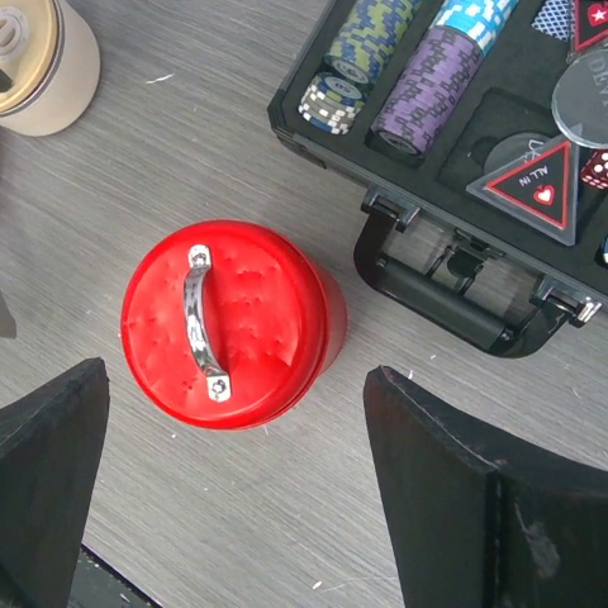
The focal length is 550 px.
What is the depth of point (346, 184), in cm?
41.1
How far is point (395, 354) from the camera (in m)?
0.40
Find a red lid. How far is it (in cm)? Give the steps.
Location: (265, 303)
Opposite edges: (224, 221), (224, 427)
Apparent size = 427 - 221 = 206 px
Actual size ≈ 10.2 cm
Depth = focal length × actual size / apparent size = 550 × 10.2 / 206 = 27.2 cm
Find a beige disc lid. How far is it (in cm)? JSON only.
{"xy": [15, 38], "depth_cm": 40.5}
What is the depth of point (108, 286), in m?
0.46
